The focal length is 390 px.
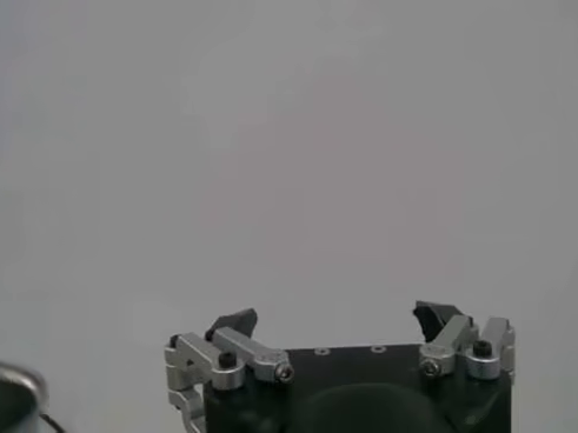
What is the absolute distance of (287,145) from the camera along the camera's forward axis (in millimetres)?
522

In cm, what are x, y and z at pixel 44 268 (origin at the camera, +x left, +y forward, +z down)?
(37.7, 62.2, 8.1)

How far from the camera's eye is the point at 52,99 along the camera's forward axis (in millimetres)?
620

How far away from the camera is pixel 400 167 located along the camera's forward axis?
48.4cm

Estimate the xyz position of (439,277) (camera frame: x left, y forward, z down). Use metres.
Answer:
(-0.189, 0.471, 0.076)

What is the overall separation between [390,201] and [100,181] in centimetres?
42.3

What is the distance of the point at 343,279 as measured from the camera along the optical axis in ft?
1.65

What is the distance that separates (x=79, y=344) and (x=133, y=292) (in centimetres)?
12.5

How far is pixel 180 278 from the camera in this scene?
56.1cm

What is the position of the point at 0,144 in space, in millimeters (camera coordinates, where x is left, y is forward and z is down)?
(454, 644, -114)

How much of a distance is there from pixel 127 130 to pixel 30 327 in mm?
347

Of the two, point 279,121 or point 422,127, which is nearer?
point 422,127

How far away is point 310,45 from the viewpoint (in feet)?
1.69

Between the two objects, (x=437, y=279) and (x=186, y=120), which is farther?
(x=186, y=120)

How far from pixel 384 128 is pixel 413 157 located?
0.171 feet

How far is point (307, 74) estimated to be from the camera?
0.52 meters

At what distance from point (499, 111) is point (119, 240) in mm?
547

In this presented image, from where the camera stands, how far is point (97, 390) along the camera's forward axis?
596 millimetres

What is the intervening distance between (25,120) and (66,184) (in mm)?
126

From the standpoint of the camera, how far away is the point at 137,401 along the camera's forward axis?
57.8cm
